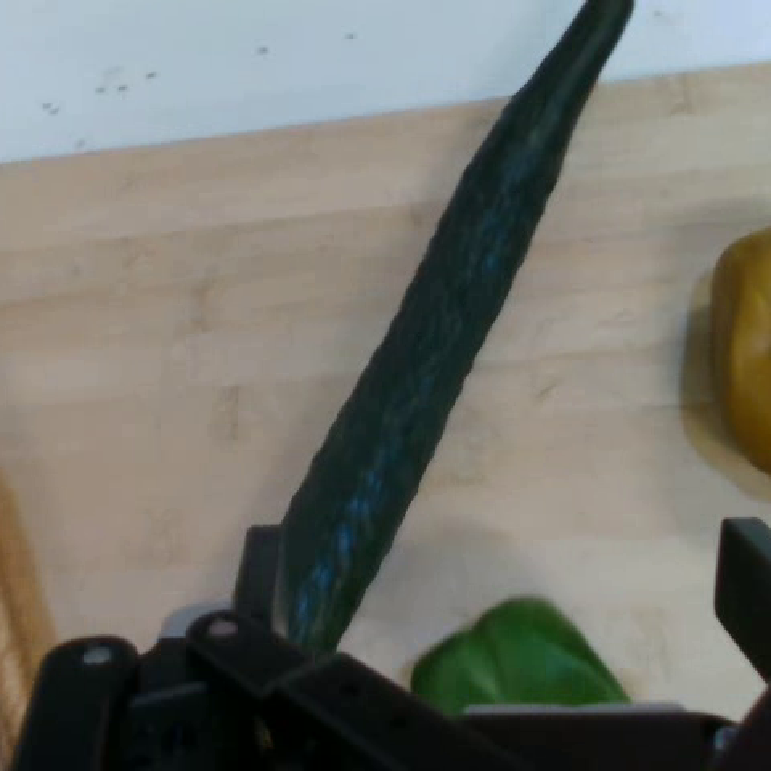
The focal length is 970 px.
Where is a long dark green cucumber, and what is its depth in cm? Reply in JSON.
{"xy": [349, 506], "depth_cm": 32.9}
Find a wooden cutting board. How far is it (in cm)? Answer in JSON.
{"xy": [151, 325], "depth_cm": 41.9}
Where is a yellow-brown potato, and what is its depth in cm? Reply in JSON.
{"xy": [770, 289], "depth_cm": 31.2}
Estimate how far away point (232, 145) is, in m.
0.444
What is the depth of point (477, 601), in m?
0.356
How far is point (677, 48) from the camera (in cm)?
42.0
